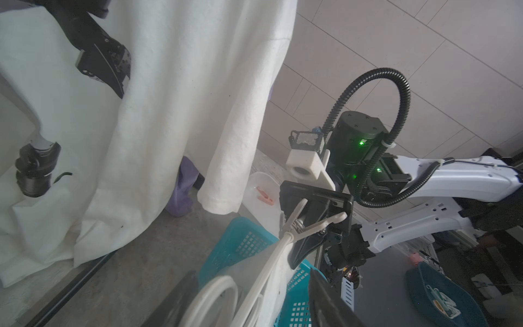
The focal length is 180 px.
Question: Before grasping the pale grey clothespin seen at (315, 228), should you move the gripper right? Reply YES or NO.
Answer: YES

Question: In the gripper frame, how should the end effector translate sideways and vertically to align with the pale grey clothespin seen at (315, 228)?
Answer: Move the gripper 2.8 in right and 2.4 in down.

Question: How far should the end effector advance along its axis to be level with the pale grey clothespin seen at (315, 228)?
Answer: It's 3.8 in.

